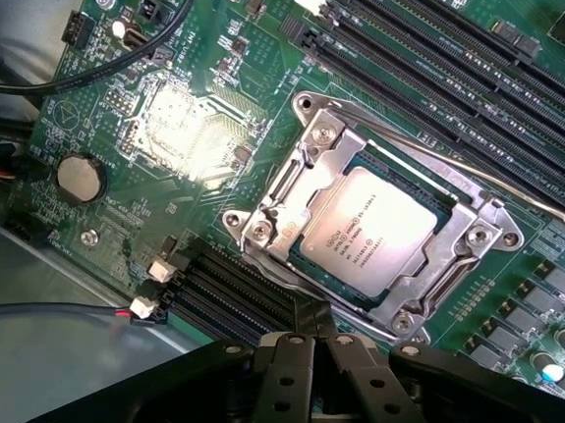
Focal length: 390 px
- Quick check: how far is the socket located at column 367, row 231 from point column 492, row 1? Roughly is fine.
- ~9 cm
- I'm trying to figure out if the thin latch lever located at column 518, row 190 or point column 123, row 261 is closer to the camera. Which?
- The thin latch lever located at column 518, row 190
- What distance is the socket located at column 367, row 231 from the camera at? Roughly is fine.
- ~15 cm
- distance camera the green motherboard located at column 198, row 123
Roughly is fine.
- ~16 cm
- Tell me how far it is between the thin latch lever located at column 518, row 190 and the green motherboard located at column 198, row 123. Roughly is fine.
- ~12 cm
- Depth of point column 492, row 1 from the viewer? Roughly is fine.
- ~13 cm
